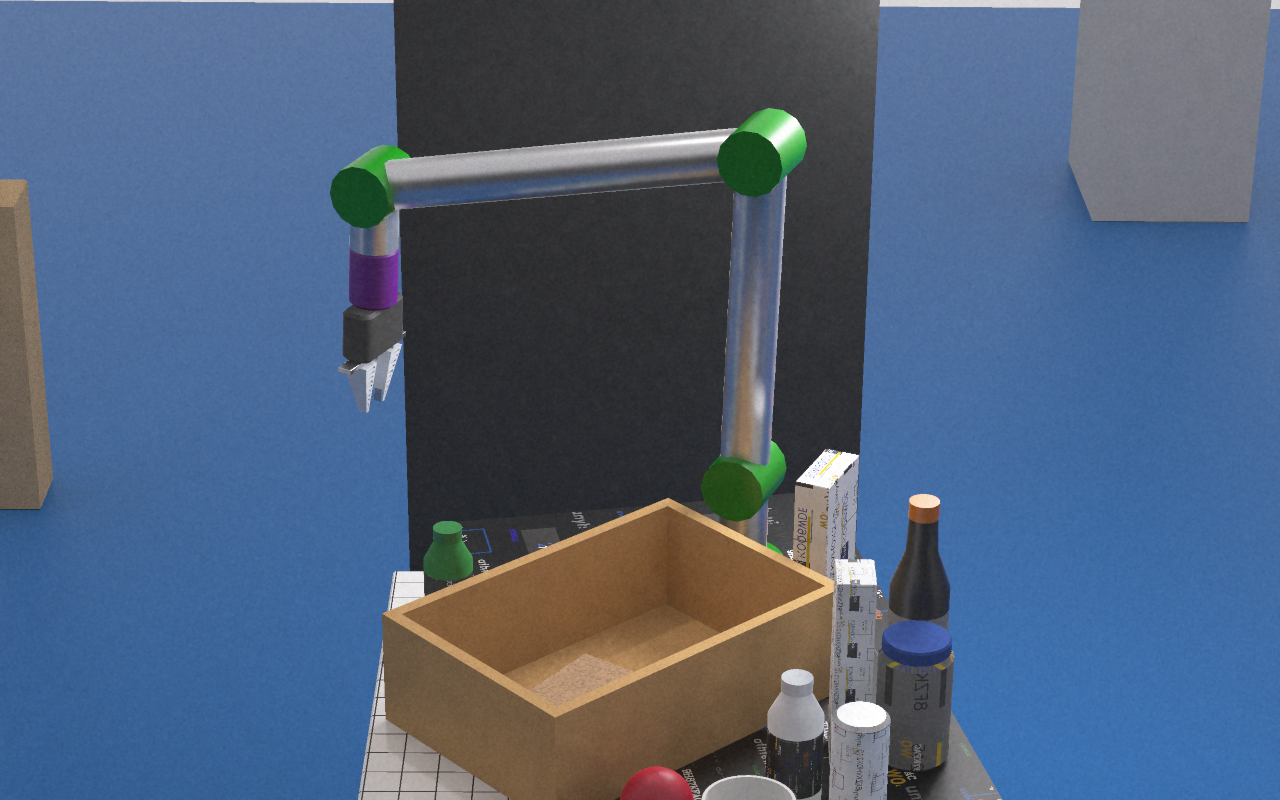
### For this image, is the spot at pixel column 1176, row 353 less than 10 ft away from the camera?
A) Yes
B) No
B

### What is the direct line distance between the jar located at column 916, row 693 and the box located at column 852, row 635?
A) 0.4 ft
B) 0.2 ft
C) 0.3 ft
C

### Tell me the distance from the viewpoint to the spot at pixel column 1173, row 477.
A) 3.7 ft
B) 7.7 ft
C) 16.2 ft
C

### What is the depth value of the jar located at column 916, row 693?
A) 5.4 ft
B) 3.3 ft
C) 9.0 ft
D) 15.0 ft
C

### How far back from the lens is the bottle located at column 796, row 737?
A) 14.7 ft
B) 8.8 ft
B

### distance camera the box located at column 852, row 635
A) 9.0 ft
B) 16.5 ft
A

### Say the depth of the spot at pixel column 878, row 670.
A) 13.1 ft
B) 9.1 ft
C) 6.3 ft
B

